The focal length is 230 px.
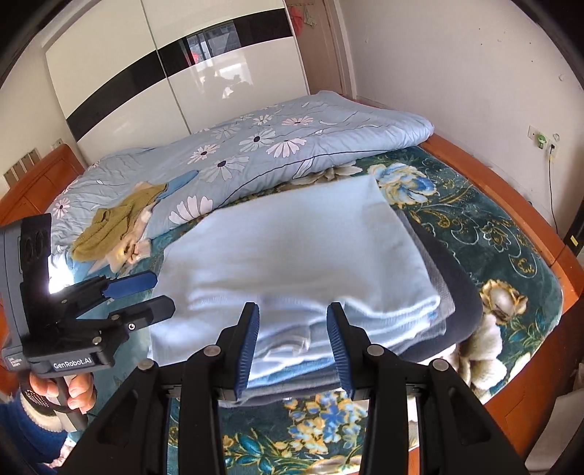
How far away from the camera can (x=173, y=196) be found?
63.9 centimetres

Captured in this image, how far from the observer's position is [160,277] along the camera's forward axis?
20.9cm

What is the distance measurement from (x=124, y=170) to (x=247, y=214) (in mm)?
1462

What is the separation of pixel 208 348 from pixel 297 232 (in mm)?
127

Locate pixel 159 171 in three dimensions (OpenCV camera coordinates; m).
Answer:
(-0.694, -0.416, 0.975)

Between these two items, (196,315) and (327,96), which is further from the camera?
(327,96)

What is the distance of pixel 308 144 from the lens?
580 mm

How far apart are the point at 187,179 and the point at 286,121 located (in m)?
0.526

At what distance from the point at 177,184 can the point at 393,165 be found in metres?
0.714

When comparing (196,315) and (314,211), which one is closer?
(196,315)

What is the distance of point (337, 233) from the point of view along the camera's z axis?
0.181 metres

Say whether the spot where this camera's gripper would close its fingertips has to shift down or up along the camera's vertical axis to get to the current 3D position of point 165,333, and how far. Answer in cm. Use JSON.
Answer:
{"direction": "down", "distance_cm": 3.1}

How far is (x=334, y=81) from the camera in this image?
2709mm

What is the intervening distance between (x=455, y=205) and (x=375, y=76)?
2.671 m

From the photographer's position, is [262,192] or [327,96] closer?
[262,192]

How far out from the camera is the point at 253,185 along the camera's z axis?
581 mm

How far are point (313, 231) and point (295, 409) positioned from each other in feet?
0.788

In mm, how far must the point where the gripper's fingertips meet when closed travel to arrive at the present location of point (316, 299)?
18

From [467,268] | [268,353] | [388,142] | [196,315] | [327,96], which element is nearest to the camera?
[268,353]

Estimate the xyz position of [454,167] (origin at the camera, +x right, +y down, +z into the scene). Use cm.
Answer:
(48.9, -24.9, 50.4)

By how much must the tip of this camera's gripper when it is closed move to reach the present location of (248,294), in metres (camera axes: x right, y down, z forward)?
(-0.031, -0.006, 0.023)

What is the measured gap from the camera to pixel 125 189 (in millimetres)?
991

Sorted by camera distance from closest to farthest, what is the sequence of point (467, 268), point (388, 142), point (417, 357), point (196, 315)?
1. point (196, 315)
2. point (417, 357)
3. point (467, 268)
4. point (388, 142)

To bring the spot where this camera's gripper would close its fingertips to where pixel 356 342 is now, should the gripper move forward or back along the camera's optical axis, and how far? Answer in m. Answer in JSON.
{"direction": "back", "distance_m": 0.045}

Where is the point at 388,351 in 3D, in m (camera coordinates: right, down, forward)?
(0.038, 0.039, 0.075)

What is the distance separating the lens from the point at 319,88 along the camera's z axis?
9.784ft

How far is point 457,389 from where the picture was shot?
0.050 m
